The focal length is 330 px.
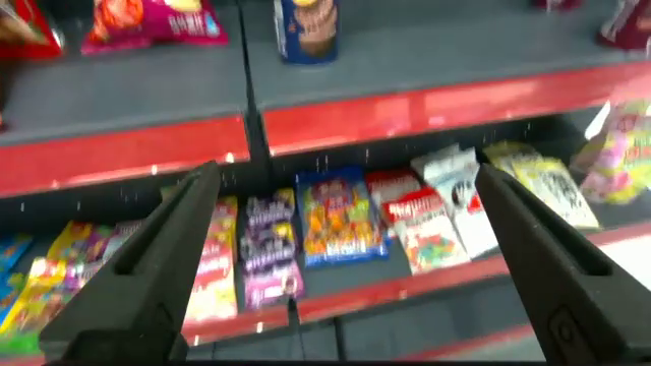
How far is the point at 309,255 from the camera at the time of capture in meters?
0.630

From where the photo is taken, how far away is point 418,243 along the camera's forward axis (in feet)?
2.170

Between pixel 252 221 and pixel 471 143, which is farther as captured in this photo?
pixel 471 143

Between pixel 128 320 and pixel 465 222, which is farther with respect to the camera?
pixel 465 222

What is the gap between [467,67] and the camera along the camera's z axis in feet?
1.131

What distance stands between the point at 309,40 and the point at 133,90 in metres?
0.186

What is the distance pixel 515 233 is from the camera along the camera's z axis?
9.9 centimetres

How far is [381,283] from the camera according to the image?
0.628 meters

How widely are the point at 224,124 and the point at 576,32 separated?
44.2 cm

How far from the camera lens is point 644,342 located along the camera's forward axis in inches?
2.47

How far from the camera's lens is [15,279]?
684 mm

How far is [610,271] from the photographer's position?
77mm

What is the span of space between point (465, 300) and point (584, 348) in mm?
1080

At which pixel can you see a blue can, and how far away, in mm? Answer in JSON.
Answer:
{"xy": [304, 28], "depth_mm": 324}

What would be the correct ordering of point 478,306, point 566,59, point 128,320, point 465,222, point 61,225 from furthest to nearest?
point 478,306 → point 61,225 → point 465,222 → point 566,59 → point 128,320

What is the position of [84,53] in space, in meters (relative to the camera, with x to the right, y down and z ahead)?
(-0.294, -0.166, 0.397)

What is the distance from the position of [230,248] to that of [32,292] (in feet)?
1.323

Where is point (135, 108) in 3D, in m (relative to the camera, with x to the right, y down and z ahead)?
(-0.178, -0.076, 0.307)
